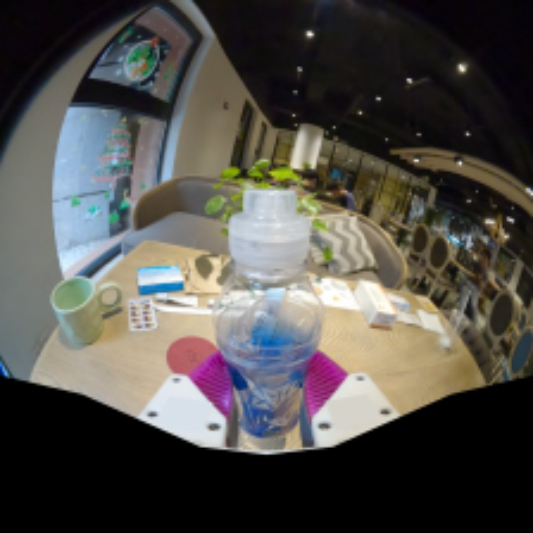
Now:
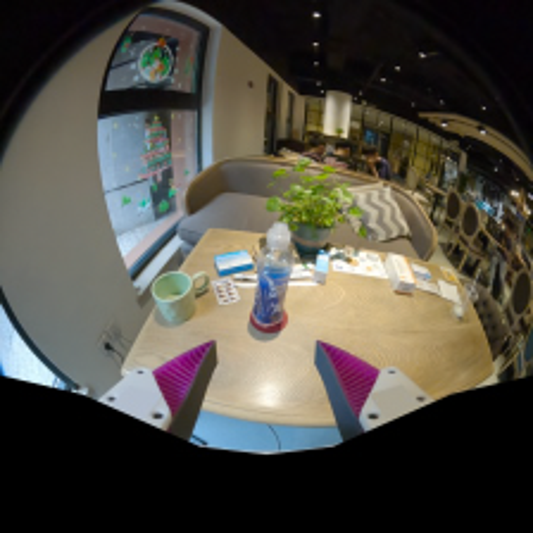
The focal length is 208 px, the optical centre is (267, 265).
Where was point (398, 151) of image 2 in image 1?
[364, 189]
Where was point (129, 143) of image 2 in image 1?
[92, 140]
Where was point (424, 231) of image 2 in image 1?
[393, 263]
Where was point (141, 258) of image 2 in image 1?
[81, 272]
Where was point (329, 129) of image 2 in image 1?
[296, 163]
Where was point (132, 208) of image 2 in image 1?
[80, 212]
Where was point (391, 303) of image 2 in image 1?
[367, 340]
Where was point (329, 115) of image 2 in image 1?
[298, 148]
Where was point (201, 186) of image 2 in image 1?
[154, 200]
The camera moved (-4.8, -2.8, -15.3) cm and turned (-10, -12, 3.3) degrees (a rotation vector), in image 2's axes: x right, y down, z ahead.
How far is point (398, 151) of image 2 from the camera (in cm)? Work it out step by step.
In image 1: (364, 189)
Lens distortion: too large to triangulate
Estimated depth ≈ 464.0 cm
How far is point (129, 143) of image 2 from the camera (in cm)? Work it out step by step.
In image 1: (92, 140)
Lens distortion: too large to triangulate
Estimated depth ≈ 82.1 cm
